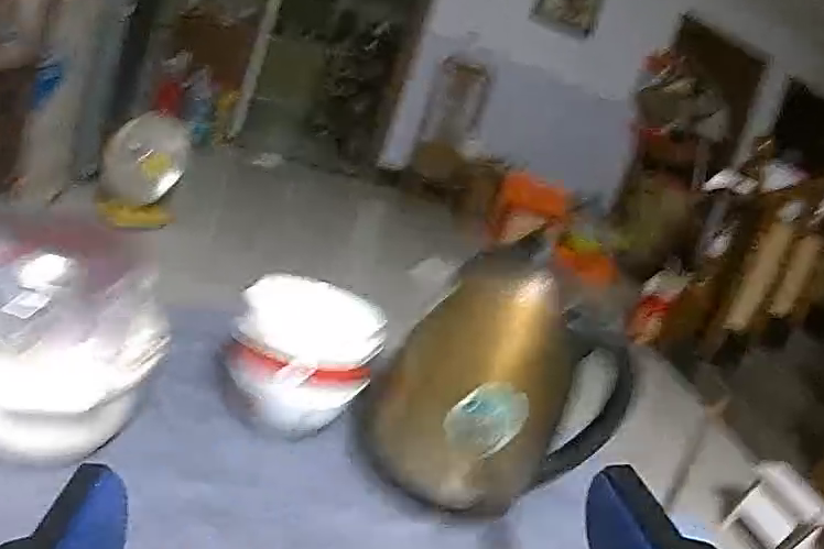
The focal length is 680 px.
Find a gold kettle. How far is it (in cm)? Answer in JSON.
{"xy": [459, 418], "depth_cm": 51.9}
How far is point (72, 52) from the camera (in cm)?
210.7
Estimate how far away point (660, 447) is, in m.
2.208
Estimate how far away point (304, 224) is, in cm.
331.6
